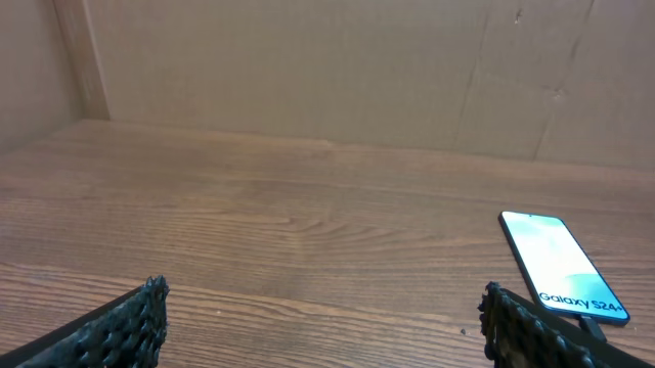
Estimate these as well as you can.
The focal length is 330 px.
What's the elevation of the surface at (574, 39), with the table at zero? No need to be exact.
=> Around 20cm
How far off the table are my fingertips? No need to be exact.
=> Around 17cm
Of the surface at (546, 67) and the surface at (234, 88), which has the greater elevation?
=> The surface at (546, 67)
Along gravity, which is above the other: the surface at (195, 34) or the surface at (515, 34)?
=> The surface at (515, 34)
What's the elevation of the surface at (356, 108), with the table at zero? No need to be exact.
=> Around 6cm
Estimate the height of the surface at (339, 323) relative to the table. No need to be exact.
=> Around 0cm
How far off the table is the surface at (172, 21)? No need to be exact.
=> Around 19cm
